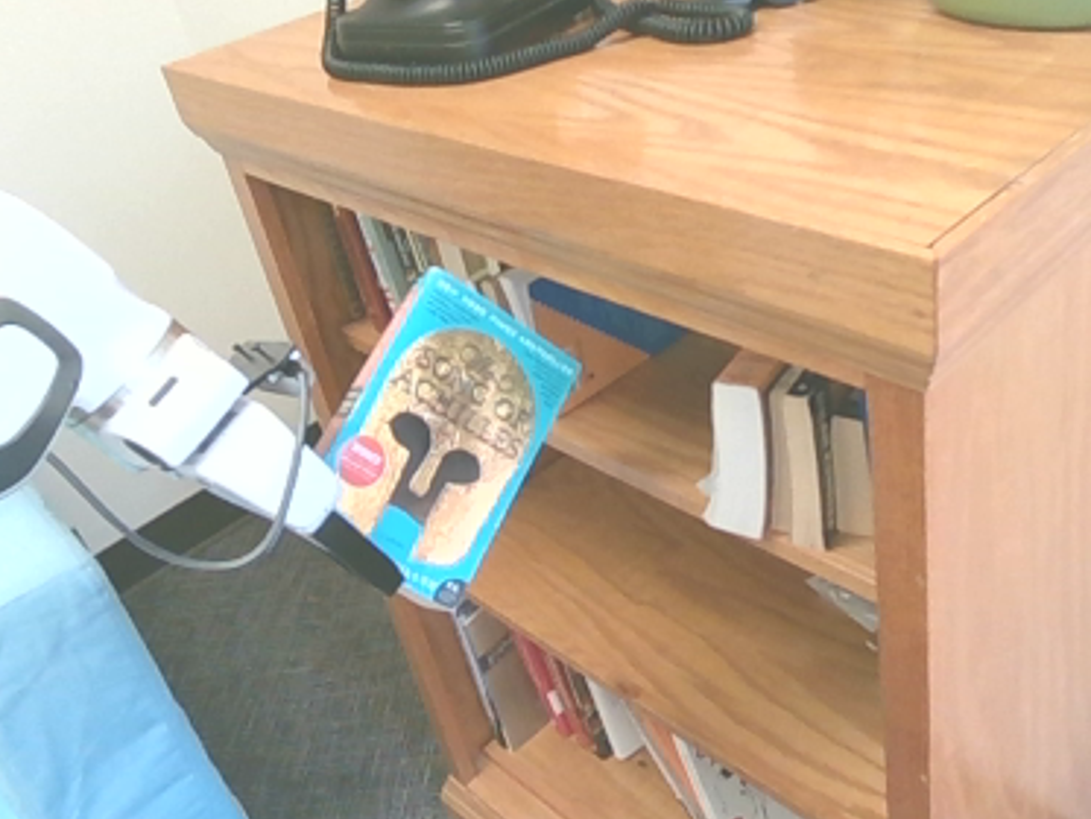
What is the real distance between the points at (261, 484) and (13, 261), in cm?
17.6
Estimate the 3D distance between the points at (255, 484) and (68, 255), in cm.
16.5
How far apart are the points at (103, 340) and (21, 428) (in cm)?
7.7
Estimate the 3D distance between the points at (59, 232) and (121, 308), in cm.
5.3
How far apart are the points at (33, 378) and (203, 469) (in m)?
0.097
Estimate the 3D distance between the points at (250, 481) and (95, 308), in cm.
13.1
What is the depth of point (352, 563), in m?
0.753
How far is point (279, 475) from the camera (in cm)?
64.5
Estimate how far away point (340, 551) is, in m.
0.746
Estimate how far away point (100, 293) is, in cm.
64.6
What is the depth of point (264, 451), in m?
0.642
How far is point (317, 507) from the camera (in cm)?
65.8
